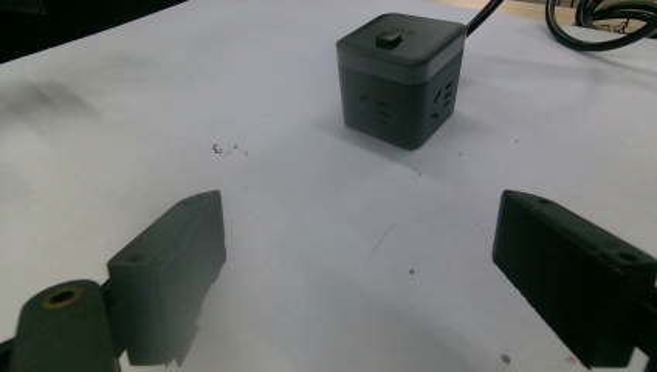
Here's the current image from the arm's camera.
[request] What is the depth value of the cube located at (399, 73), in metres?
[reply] It's about 0.18 metres away.
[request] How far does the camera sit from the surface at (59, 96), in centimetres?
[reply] Estimated at 32 centimetres.
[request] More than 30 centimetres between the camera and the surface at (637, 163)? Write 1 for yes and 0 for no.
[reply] 0
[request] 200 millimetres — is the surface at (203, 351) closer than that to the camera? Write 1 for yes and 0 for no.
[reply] 1
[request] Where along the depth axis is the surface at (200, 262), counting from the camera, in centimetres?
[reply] Maybe 8 centimetres.
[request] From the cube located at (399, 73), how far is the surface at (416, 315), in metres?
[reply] 0.12 metres
